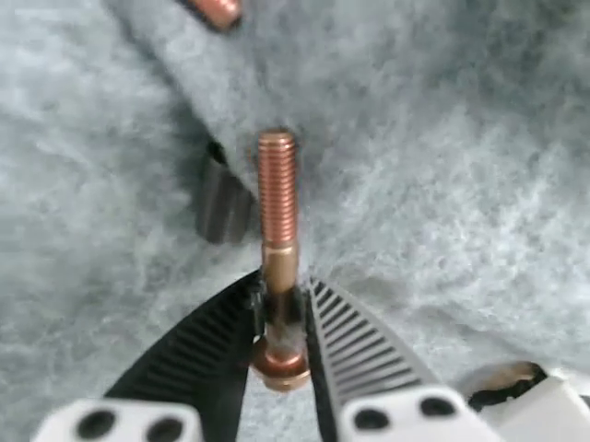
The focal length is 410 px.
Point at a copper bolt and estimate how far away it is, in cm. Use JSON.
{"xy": [279, 361], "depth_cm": 12.8}
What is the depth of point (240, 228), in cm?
15.3
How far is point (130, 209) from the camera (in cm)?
14.5
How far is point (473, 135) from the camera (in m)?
0.144
